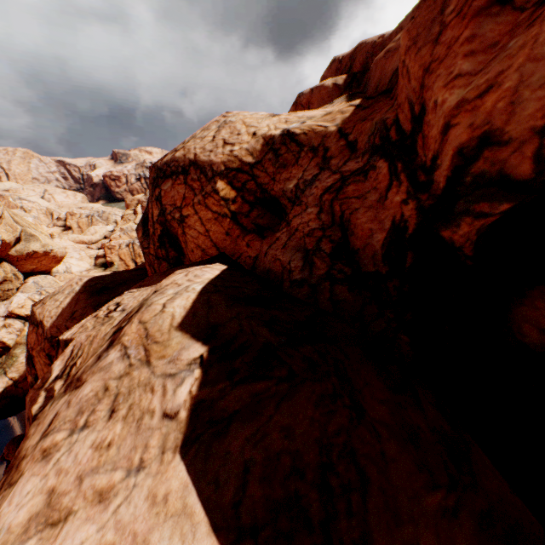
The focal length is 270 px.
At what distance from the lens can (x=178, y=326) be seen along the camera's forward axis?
22.5ft

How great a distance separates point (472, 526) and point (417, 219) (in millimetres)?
5453

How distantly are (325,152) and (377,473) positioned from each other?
29.0 feet

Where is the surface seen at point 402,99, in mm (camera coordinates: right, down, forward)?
(3118, -4161, 6543)

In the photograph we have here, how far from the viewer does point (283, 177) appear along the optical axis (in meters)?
10.1

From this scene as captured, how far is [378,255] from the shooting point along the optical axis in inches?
296

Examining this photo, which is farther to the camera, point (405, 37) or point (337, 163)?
point (337, 163)

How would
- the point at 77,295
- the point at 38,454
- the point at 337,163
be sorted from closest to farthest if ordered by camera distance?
the point at 38,454
the point at 337,163
the point at 77,295

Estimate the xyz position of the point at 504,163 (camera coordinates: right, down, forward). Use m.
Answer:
(4.03, -1.90, 4.73)

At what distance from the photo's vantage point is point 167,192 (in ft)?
41.9

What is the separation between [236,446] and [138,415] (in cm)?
221

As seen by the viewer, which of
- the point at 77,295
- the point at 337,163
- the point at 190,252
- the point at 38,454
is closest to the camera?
the point at 38,454

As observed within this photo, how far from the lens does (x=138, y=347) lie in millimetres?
6789

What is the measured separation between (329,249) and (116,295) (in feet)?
52.5

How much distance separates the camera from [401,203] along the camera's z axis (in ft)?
22.4

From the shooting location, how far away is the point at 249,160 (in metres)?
10.9

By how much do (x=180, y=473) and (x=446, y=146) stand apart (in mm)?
7501

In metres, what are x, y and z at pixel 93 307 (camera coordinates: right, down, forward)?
(-11.51, 2.27, 17.50)

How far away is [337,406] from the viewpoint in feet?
15.1

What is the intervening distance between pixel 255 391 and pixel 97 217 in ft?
273

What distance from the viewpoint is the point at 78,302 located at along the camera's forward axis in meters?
18.0

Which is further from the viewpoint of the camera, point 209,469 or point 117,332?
point 117,332

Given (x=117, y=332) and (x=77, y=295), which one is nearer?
(x=117, y=332)
